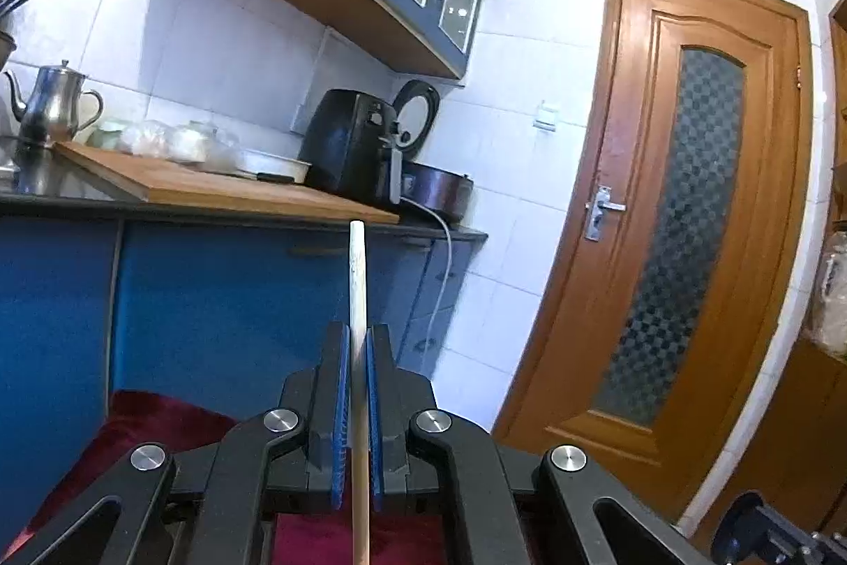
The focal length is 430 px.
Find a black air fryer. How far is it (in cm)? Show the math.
Location: (349, 150)
Opposite edges: (306, 130), (401, 159)
Span in the image = sqrt((401 - 306)^2 + (159 - 130)^2) = 99 px
Physical span ≈ 27.2 cm
Depth = focal length * physical span / span in the image = 430 * 27.2 / 99 = 118.1 cm
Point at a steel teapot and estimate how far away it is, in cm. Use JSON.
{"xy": [47, 118], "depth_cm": 62.0}
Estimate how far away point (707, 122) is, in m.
1.05
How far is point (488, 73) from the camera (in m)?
1.48
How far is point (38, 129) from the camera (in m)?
0.61
